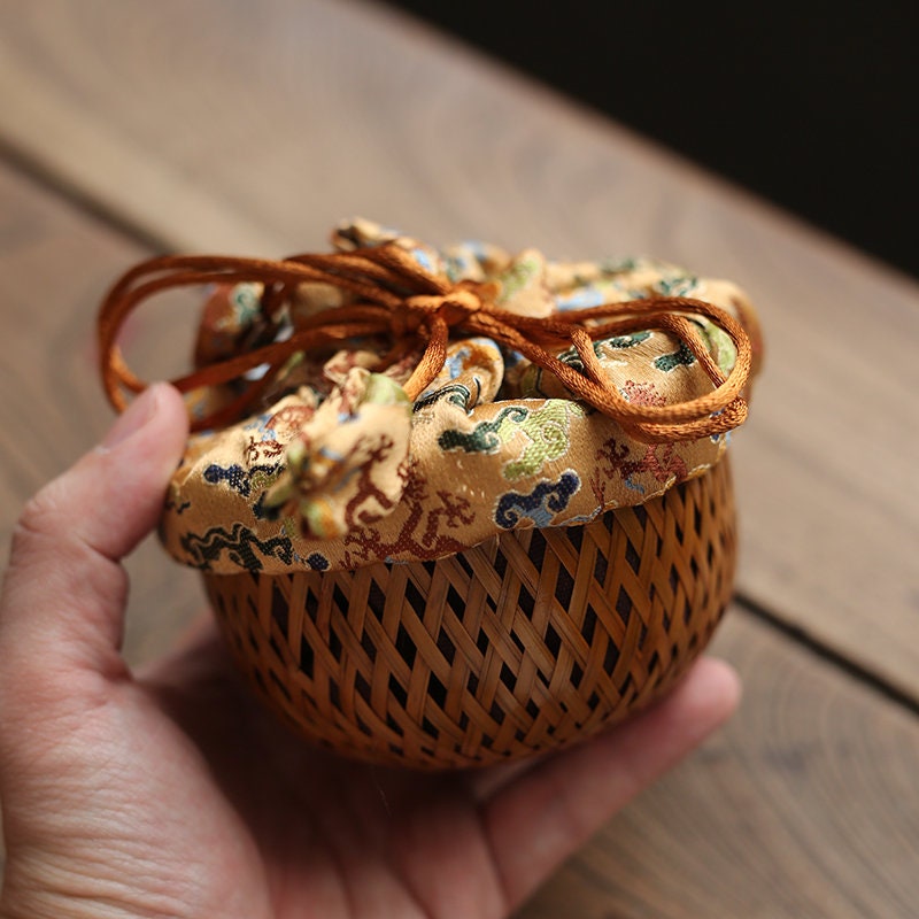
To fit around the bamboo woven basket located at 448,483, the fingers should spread 0.115 m.
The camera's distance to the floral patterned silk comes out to 0.281 m.
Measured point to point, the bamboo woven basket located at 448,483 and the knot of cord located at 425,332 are 0.039 m apart.
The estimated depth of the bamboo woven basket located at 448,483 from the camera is 0.281 m.
